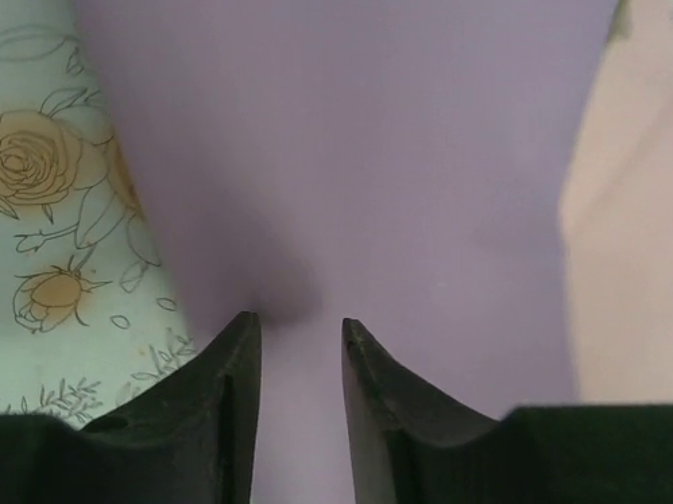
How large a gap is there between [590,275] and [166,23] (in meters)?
0.275

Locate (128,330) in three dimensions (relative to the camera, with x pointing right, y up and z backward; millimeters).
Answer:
(-65, -25, -161)

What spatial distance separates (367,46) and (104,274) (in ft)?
0.413

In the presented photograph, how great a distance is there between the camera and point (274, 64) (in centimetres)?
17.8

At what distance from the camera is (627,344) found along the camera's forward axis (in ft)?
1.194

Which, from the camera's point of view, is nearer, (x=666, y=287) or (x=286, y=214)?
(x=286, y=214)

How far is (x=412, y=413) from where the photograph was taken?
8.2cm

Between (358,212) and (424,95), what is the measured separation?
0.058 meters

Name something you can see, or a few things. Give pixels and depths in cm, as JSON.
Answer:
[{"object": "paper", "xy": [341, 109], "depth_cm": 19.7}]

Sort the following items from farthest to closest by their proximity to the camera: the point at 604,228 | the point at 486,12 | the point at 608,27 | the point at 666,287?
1. the point at 666,287
2. the point at 604,228
3. the point at 608,27
4. the point at 486,12

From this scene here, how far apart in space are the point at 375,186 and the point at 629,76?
0.702 ft

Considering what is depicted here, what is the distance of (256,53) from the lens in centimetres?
17.4

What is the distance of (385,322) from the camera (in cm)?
22.2

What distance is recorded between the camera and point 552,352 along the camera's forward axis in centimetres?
30.3

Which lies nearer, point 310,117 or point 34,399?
point 34,399

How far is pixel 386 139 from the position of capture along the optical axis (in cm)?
21.1

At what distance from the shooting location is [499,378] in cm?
27.4

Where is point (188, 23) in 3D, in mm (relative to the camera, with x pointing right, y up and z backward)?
(-45, 70, -159)
